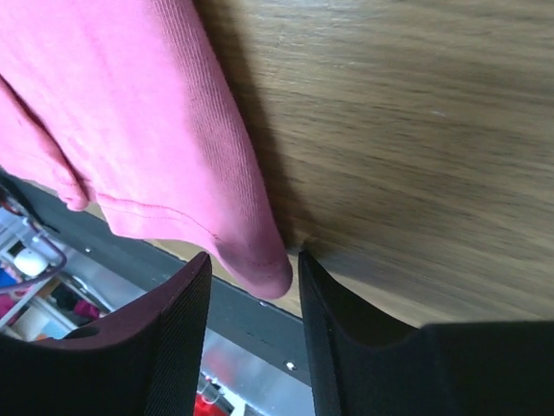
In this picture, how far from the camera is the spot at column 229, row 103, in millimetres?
~100 millimetres

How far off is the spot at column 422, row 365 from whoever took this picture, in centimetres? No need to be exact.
~4 centimetres

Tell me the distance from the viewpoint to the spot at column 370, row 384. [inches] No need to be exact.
~2 inches

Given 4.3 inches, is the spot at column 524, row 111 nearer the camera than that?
yep

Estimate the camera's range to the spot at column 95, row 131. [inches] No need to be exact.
~6 inches

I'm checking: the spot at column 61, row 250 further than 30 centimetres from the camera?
yep

